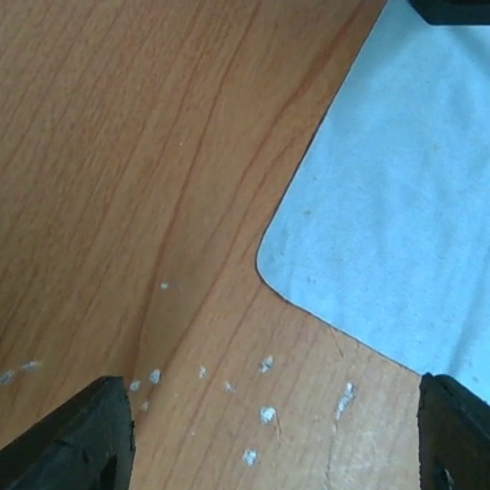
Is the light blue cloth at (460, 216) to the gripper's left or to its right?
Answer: Right
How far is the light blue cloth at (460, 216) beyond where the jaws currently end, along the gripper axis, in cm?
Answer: Approx. 9.1 cm
